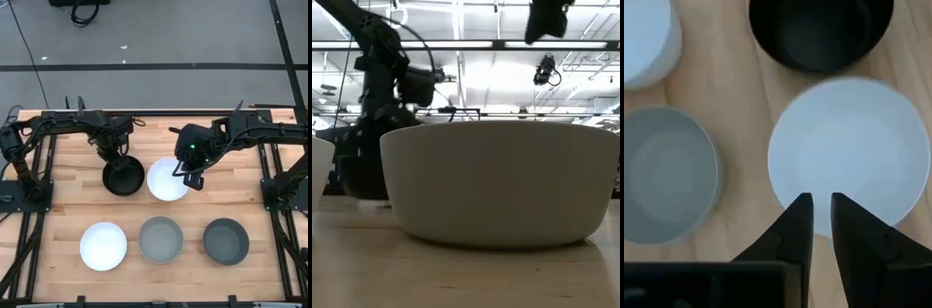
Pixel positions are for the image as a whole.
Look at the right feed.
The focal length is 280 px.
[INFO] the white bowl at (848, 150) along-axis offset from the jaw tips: 20.6 cm
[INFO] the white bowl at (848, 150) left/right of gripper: right
